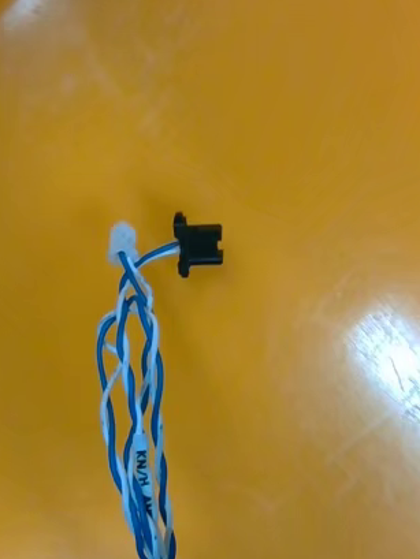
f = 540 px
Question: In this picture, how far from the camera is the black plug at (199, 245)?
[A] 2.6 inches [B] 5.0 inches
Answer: B

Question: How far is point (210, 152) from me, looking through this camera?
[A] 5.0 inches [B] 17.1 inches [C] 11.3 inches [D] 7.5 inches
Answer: A

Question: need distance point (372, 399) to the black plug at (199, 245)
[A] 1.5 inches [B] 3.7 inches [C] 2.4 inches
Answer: C

